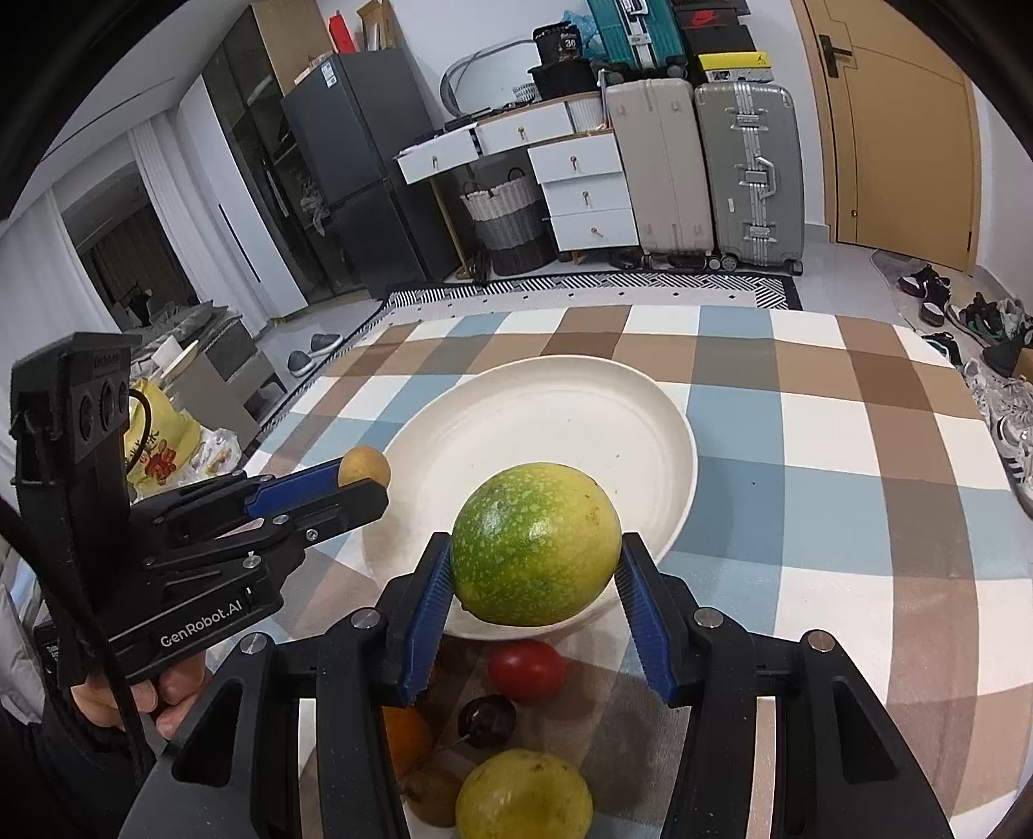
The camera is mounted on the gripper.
Given the white plate located at 600,417 and the green-yellow fruit located at 536,540, return the one closer to the camera.
Answer: green-yellow fruit
open gripper how much for the green-yellow fruit located at 536,540? Report lengths in inches. Just the number.
Answer: 1.8
Work out how far the white plate located at 600,417 is from the green-yellow fruit located at 536,540. Report lengths in inches. Just the number.
Answer: 6.8
